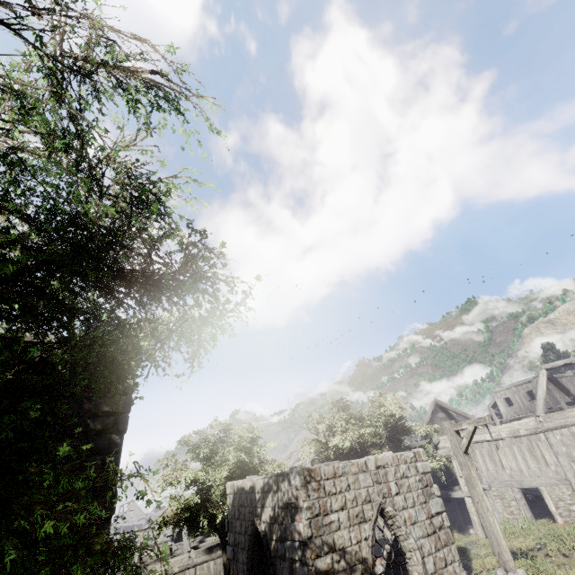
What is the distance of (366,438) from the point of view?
58.0 feet

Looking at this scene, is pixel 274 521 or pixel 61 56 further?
pixel 274 521

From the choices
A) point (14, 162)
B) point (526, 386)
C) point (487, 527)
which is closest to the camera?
point (14, 162)

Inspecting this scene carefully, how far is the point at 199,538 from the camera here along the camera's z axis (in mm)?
25875

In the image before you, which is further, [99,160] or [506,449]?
[506,449]

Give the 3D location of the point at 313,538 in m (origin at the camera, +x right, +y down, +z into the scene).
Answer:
(0.70, 6.86, 7.85)

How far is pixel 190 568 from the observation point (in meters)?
20.3

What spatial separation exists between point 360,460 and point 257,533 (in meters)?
4.41

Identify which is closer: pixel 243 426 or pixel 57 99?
pixel 57 99

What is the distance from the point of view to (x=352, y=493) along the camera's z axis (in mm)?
9094

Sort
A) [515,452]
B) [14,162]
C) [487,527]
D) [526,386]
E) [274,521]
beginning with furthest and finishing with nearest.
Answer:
1. [526,386]
2. [515,452]
3. [274,521]
4. [487,527]
5. [14,162]

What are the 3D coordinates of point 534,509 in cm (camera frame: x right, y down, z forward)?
(1592, 1436, 1856)

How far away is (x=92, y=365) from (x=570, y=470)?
22.7 meters

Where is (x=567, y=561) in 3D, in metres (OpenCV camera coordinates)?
(9.64, 9.45, 9.90)

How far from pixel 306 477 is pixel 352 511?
181cm

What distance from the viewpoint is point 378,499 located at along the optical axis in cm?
943

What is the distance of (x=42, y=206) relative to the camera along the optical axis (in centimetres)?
248

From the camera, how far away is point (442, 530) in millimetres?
9984

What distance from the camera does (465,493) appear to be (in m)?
17.3

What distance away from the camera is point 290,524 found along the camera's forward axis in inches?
328

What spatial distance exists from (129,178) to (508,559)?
479 inches

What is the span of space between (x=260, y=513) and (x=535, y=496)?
22.3 meters

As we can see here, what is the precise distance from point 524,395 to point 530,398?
53 centimetres
